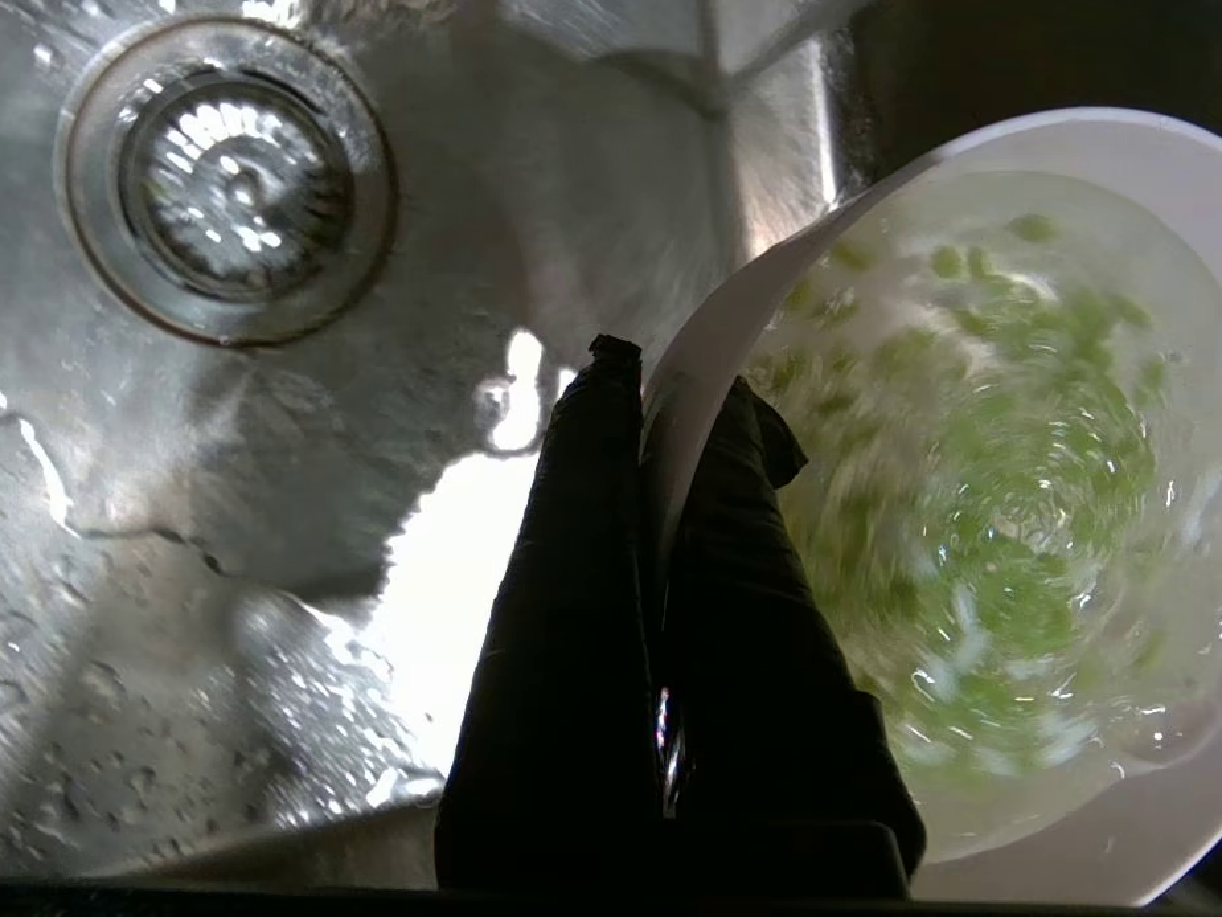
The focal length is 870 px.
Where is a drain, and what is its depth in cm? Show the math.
Location: (225, 171)
Edges: (191, 22), (264, 343)
Size in the image = √((264 − 191)² + (343 − 22)²) = 329 px
True size ≈ 11.6 cm
Depth = focal length × true size / size in the image = 870 × 11.6 / 329 = 30.7 cm
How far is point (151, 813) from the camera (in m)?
0.376
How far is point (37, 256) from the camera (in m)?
0.315
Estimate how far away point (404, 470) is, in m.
0.363
